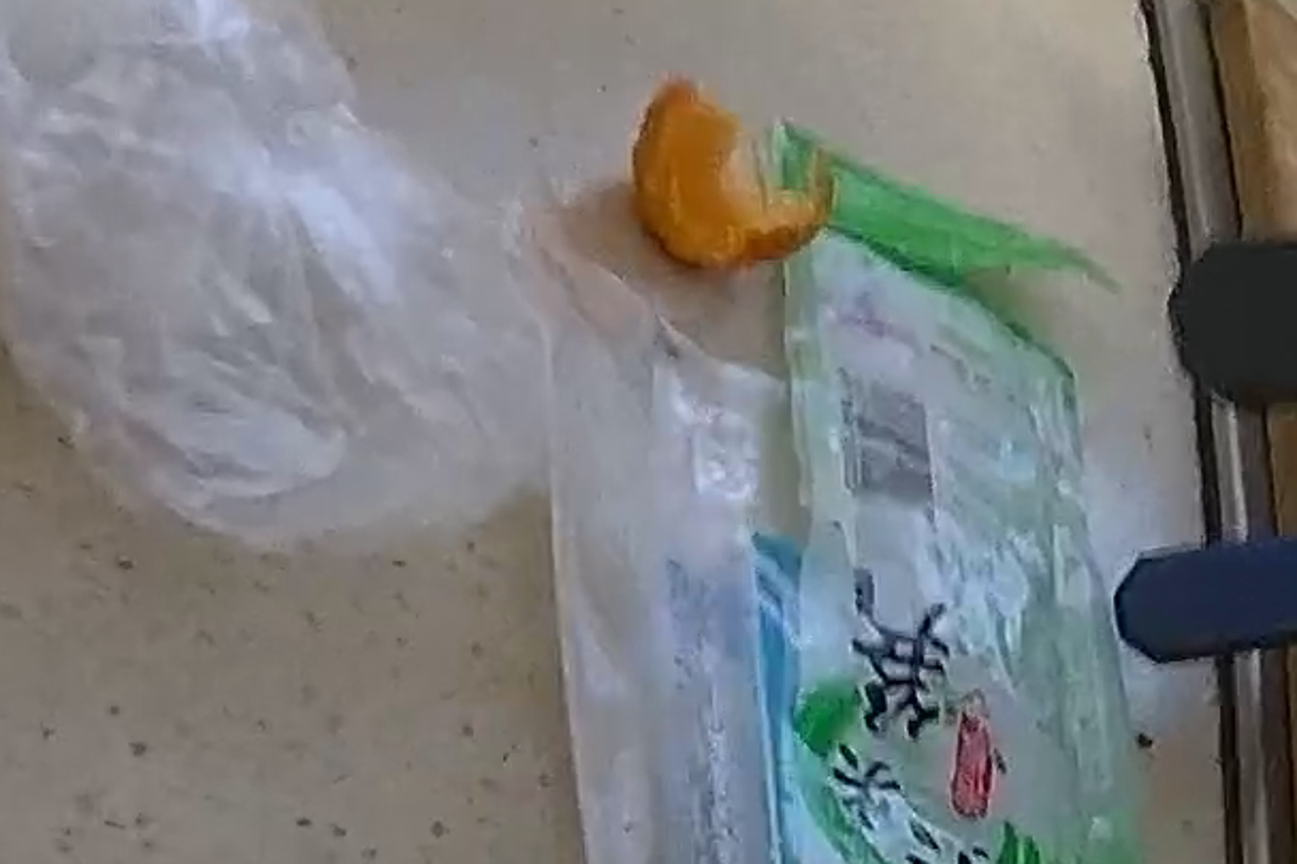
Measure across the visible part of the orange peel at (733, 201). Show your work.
Actual size ≈ 3.0 cm
Opposite edges: (635, 140), (802, 244)
Apparent size = √((802 − 635)² + (244 − 140)²) = 197 px
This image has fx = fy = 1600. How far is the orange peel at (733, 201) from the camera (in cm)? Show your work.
Distance = focal length × actual size ÷ apparent size = 1600 × 3.0 ÷ 197 = 24.4 cm
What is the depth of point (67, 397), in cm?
14.9
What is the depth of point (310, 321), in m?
0.16
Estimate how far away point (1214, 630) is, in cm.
25.4
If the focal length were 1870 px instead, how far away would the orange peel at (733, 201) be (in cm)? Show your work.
Distance = focal length × actual size ÷ apparent size = 1870 × 3.0 ÷ 197 = 28.5 cm
